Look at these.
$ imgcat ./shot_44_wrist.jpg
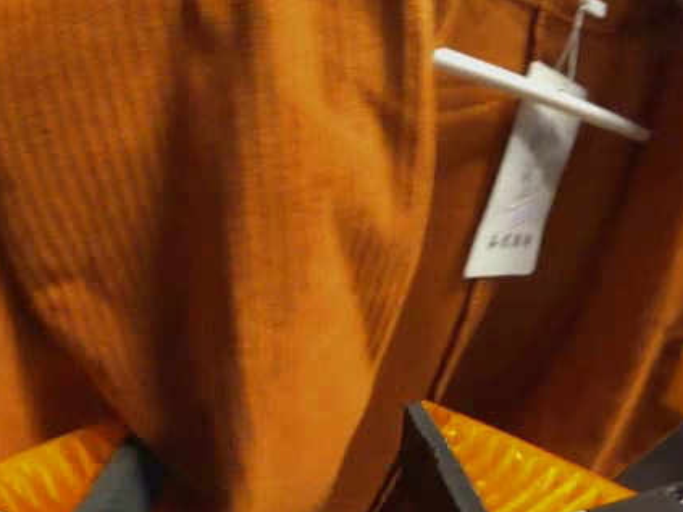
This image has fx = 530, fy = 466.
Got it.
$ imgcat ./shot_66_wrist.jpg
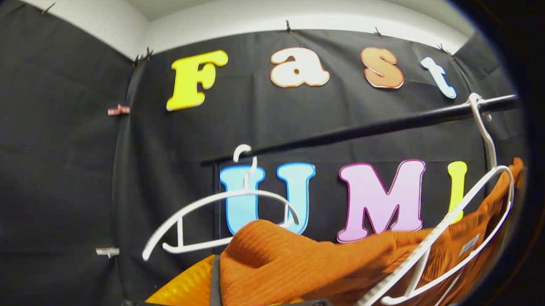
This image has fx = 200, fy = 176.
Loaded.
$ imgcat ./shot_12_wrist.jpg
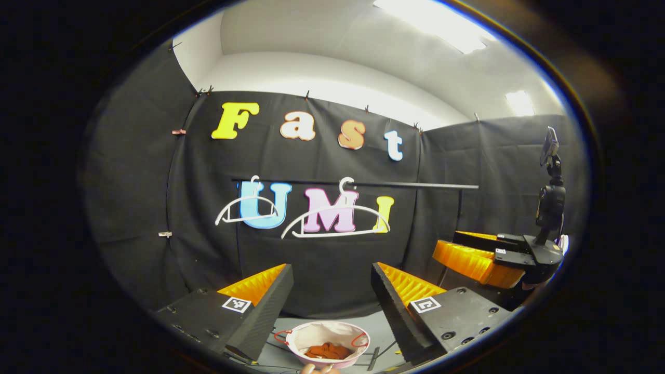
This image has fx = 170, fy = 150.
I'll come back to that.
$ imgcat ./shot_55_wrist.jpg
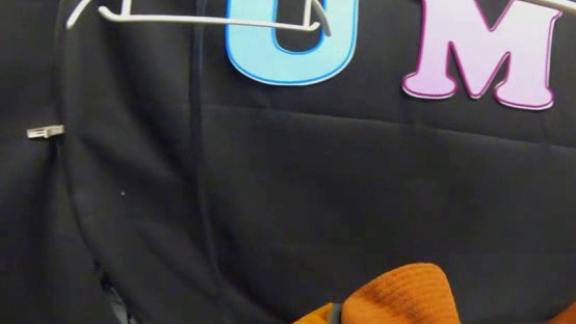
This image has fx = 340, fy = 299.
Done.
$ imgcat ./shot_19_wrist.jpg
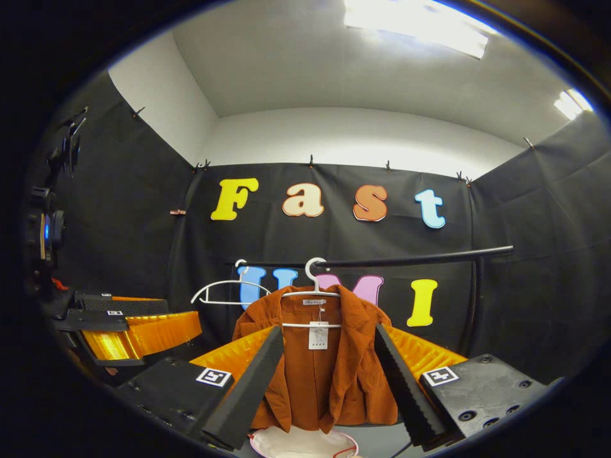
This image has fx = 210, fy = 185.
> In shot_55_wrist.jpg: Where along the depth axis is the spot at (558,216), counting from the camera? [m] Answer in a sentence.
By my estimate, the spot at (558,216) is 0.616 m from the camera.
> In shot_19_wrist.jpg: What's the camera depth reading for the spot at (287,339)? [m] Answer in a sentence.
Along the camera's viewing axis, the spot at (287,339) is 0.433 m out.
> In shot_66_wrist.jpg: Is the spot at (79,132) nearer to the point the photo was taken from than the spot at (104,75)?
Yes
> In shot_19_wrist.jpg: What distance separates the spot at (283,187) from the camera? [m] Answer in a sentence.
The spot at (283,187) has a depth from the camera of 1.174 m.
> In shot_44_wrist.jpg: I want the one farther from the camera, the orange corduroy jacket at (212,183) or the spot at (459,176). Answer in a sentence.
Of the orange corduroy jacket at (212,183) and the spot at (459,176), the one with the larger depth is the spot at (459,176).
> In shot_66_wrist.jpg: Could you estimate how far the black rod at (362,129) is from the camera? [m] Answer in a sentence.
The camera is separated from the black rod at (362,129) by 0.238 m.
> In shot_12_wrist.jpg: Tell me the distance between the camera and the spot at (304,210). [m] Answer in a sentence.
By my estimate, the spot at (304,210) is 0.991 m from the camera.
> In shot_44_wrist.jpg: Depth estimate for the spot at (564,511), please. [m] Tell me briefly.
The depth of the spot at (564,511) is 0.083 m.
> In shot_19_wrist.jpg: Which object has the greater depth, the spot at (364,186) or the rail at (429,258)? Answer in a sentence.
Depth comparison of the spot at (364,186) and the rail at (429,258): the farther is the spot at (364,186).
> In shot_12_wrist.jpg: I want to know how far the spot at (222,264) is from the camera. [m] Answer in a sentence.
By my estimate, the spot at (222,264) is 0.804 m from the camera.
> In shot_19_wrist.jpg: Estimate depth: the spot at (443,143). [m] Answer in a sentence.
Measured from the camera, the spot at (443,143) is 1.672 m away.
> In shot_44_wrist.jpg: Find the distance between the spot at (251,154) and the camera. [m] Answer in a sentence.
The z-distance from the camera to the spot at (251,154) is 0.086 m.
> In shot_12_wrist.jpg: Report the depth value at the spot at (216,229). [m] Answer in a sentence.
The camera sees the spot at (216,229) at a depth of 0.820 m.
